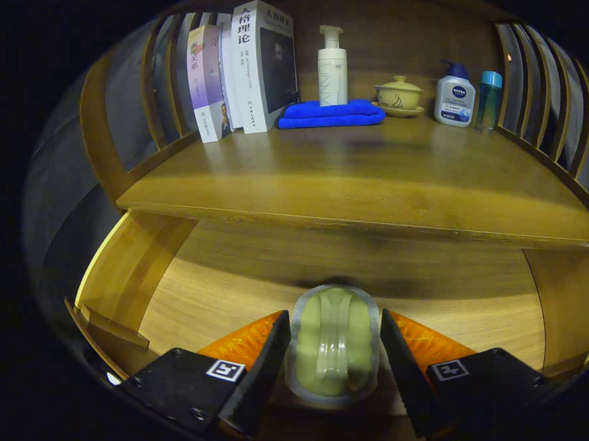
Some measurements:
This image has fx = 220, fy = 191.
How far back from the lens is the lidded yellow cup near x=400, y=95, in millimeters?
About 233 mm from the camera.
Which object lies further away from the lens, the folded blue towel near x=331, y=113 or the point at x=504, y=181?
The folded blue towel near x=331, y=113, by depth.
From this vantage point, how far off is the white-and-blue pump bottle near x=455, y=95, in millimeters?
The camera is 199 mm from the white-and-blue pump bottle near x=455, y=95.
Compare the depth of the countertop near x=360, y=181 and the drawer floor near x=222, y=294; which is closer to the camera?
That would be the countertop.
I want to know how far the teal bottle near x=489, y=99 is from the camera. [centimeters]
Roughly 17.2 cm.
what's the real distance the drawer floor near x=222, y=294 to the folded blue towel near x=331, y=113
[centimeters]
Close to 26.9 cm.
